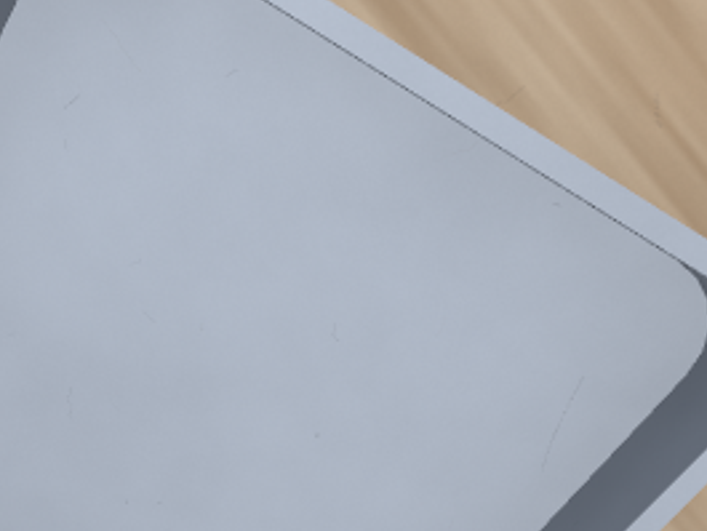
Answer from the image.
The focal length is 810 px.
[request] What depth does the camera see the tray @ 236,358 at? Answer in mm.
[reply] 200 mm
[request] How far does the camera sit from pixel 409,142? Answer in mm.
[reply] 190 mm
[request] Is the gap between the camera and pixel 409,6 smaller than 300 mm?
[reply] Yes
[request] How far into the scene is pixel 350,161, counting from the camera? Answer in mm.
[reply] 189 mm
